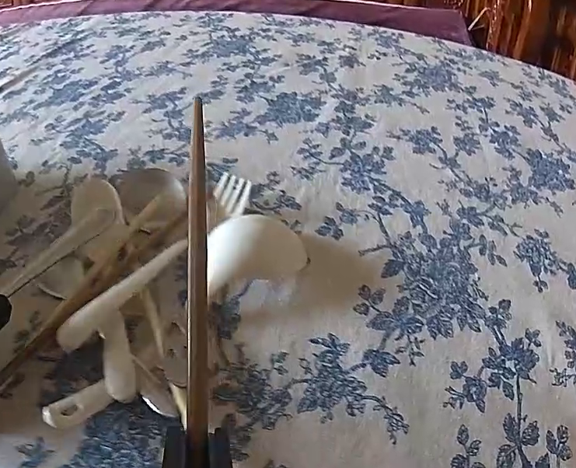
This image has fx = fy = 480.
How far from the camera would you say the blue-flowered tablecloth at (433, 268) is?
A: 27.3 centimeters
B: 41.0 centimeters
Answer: A
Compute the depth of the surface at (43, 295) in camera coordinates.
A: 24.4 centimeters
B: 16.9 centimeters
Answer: A
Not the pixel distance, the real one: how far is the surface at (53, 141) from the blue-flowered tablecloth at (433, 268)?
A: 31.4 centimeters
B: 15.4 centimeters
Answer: A
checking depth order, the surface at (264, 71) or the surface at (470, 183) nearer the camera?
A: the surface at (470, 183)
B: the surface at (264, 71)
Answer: A
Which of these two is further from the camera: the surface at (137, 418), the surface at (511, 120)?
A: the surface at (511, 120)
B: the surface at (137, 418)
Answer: A
